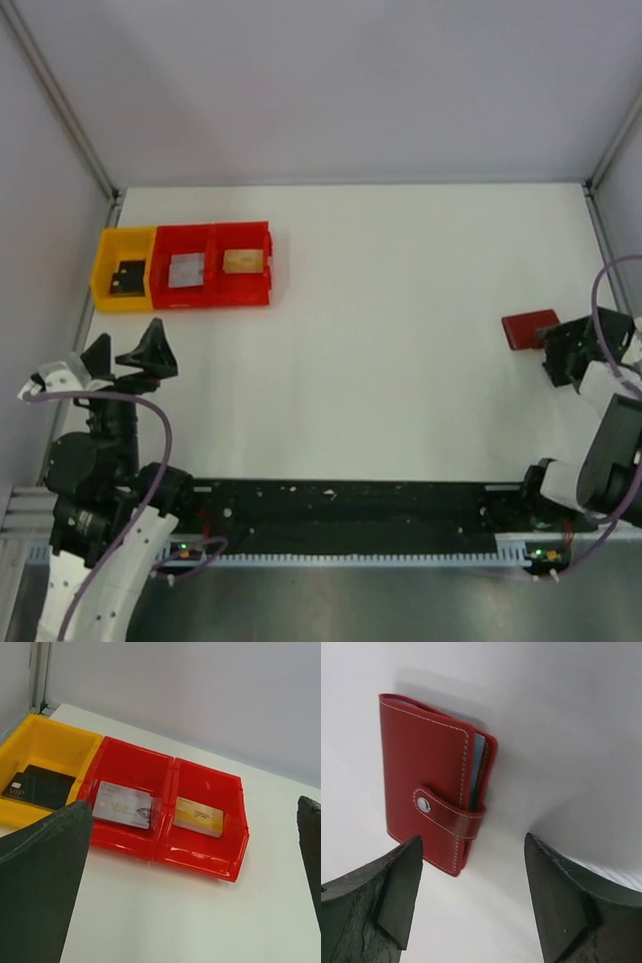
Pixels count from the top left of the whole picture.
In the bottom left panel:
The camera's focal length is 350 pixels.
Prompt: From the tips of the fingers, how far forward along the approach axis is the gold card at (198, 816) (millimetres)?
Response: 228 millimetres forward.

